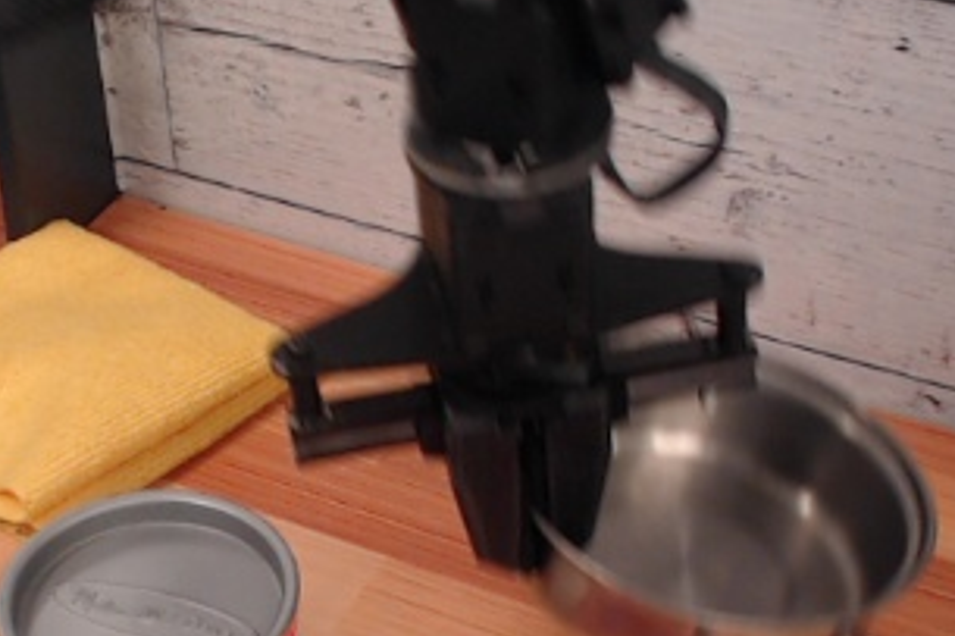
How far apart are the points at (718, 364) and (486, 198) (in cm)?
8.0
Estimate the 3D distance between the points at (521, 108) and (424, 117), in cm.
2.2
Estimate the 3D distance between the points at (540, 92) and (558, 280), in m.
0.046
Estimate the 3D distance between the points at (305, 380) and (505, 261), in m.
0.051
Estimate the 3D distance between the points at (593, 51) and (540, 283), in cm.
5.3
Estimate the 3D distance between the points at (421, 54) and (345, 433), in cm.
8.7
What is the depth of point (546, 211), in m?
0.364
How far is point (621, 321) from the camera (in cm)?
38.9
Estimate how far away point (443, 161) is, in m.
0.354
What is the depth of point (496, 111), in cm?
34.7
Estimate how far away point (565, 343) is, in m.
0.387
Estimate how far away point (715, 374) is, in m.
0.410
